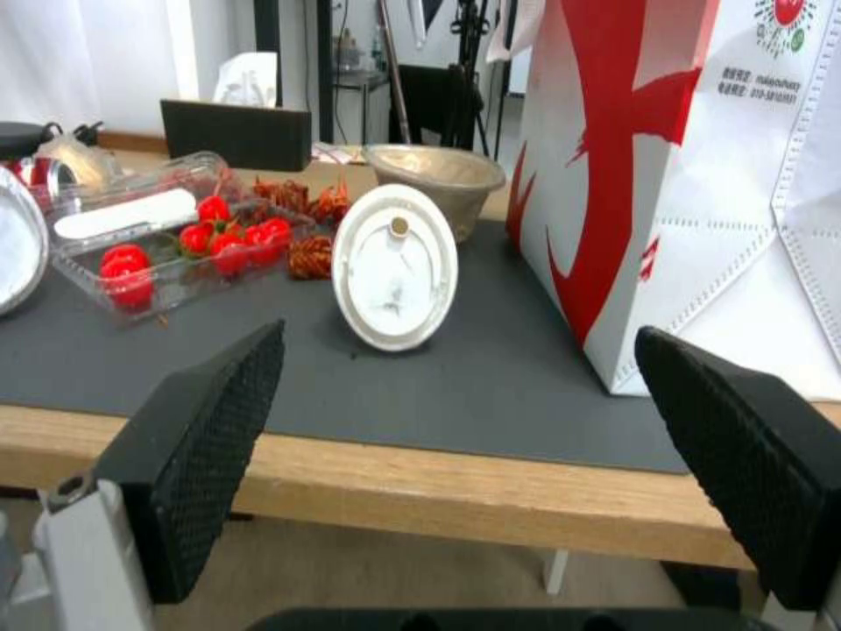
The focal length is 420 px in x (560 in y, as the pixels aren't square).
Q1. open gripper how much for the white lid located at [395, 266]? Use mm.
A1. It's about 91 millimetres across.

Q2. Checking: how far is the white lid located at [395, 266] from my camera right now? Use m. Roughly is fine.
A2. Roughly 0.30 metres from the viewpoint.

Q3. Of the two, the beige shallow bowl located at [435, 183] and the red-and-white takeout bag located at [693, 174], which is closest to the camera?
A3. Closer: the red-and-white takeout bag

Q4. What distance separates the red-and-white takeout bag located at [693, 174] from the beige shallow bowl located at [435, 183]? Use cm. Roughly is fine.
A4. Straight line: 24 centimetres.

